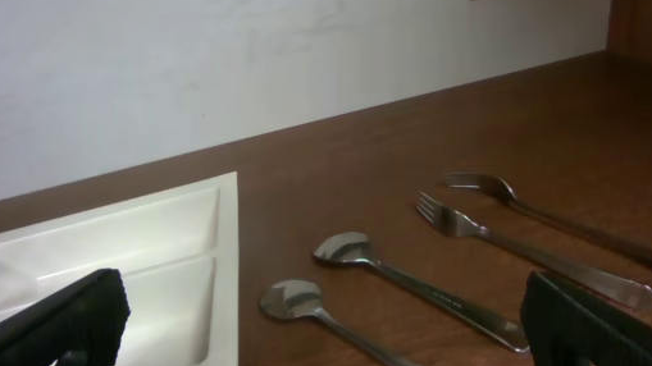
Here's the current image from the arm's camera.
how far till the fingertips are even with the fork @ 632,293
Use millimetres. 137 mm in the pointing direction.
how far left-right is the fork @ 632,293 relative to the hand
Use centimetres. I'd say 20.9 cm to the right.
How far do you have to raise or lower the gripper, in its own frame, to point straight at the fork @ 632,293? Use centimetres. Shift 13.8 cm down.
